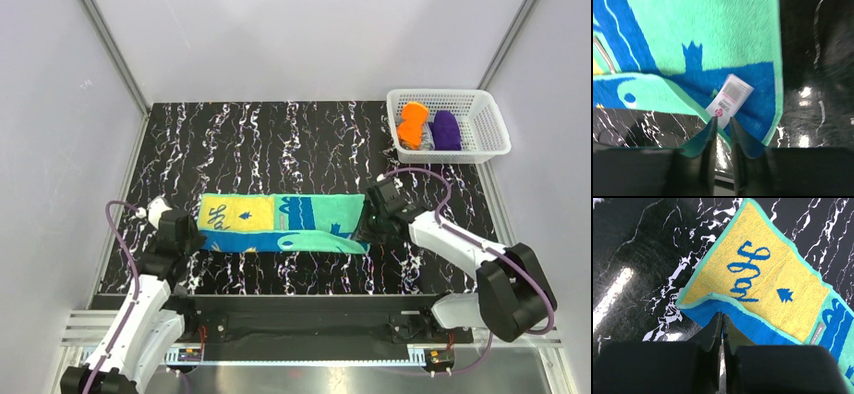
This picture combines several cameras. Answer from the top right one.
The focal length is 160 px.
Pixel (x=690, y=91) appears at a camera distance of 192 millimetres.
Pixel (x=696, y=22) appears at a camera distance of 156 millimetres.
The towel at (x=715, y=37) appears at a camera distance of 156 millimetres.
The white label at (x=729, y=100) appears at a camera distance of 160 millimetres.
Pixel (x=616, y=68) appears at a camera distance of 240 millimetres.
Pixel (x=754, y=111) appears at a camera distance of 172 millimetres.
